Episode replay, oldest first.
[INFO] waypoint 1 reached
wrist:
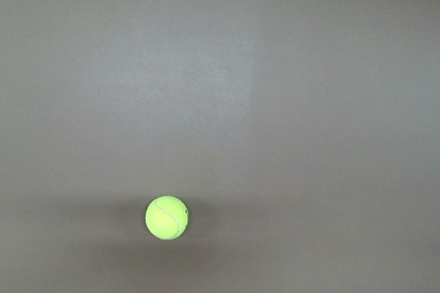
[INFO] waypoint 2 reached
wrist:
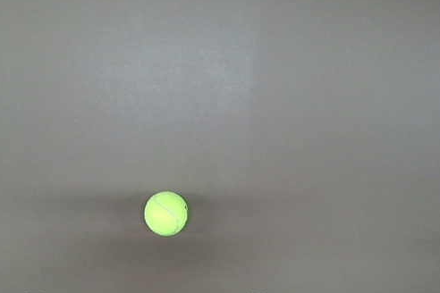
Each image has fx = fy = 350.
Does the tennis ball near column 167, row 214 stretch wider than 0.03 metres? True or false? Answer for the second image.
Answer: True
